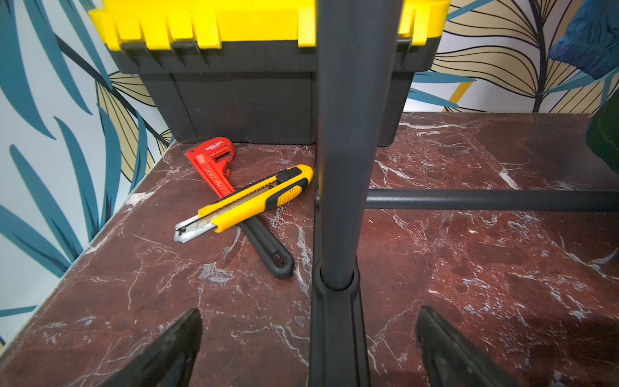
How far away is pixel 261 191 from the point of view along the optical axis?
225 mm

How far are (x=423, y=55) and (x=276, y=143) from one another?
0.20 metres

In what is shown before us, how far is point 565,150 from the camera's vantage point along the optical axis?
0.981 feet

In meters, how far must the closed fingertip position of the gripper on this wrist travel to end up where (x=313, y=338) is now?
0.05

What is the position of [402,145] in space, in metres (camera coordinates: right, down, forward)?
(0.137, -0.065, 0.319)

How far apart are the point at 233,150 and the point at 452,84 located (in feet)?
1.28

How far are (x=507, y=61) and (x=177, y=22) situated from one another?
0.48m

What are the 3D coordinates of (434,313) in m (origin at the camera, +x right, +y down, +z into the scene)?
(0.050, 0.045, 0.086)

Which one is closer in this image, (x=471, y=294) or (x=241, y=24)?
(x=471, y=294)

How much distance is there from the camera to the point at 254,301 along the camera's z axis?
0.18m

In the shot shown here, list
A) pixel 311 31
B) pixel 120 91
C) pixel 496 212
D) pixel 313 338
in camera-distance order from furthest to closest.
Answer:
pixel 120 91 > pixel 496 212 > pixel 311 31 > pixel 313 338

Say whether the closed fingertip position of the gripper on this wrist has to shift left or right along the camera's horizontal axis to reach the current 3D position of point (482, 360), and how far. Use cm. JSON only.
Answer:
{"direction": "right", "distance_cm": 5.2}

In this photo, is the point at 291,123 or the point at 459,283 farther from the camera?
the point at 291,123

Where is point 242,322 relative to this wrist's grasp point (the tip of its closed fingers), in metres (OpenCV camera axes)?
(-0.053, 0.046, 0.078)

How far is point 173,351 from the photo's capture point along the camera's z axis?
75 millimetres

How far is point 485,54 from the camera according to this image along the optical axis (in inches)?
13.98

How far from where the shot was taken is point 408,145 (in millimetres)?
319

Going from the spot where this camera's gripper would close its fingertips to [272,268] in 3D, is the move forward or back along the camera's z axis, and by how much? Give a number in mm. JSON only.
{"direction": "forward", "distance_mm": 93}

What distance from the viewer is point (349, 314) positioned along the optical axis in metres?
0.14

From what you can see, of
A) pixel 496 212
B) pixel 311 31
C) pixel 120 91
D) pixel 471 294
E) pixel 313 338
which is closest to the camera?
pixel 313 338

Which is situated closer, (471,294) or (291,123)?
(471,294)

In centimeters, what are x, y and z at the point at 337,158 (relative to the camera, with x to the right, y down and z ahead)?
(1.0, -1.1, 7.5)

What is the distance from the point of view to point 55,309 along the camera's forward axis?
0.606ft

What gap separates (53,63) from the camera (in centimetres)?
23.9

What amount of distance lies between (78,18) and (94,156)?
0.15 m

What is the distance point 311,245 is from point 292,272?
0.03 metres

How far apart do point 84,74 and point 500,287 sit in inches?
19.69
